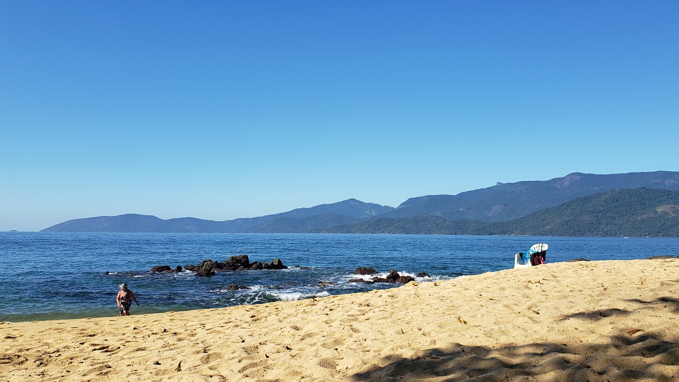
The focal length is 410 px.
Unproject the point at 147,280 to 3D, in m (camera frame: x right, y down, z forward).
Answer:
(-13.56, 6.34, 29.87)

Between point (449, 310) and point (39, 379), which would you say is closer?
point (39, 379)

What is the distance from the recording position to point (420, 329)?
6.56 m

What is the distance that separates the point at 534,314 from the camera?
21.3ft

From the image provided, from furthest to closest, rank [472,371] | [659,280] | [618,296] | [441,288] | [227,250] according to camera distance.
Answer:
[227,250] → [441,288] → [659,280] → [618,296] → [472,371]

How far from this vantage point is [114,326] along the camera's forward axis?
34.9 feet

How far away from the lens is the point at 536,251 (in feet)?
62.9

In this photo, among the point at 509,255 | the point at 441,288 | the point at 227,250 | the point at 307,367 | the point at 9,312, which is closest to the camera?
the point at 307,367

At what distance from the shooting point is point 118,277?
3088 cm

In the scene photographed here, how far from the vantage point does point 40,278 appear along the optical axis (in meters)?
29.3

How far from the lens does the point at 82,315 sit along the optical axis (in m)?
16.7

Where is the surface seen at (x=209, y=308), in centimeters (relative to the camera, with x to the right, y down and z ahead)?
(-553, 502, 1782)

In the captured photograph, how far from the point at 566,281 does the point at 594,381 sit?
5.95 meters

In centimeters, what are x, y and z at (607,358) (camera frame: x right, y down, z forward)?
(295, 184, 433)

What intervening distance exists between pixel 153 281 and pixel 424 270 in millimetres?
21887

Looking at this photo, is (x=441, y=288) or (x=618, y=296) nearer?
(x=618, y=296)

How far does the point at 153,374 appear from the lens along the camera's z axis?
236 inches

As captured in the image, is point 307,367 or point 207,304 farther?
point 207,304

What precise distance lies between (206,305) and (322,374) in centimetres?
1478

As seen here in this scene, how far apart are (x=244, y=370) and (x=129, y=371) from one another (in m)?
1.84

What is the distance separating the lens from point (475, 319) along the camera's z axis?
6685 millimetres

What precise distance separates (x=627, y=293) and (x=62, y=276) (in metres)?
34.7

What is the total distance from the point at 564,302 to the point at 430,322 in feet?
8.01
